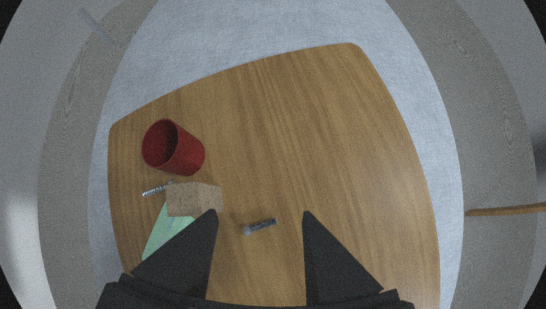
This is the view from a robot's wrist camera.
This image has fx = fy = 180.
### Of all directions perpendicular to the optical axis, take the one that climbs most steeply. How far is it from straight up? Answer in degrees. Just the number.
75

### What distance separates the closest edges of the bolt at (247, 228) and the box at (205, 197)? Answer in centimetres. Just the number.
2.2

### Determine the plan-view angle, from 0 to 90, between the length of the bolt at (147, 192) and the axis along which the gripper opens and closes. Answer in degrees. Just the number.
18

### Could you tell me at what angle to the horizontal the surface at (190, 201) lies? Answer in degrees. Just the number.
0

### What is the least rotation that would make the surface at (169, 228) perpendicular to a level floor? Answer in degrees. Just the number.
90

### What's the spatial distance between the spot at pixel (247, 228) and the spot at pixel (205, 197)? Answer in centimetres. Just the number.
4.4

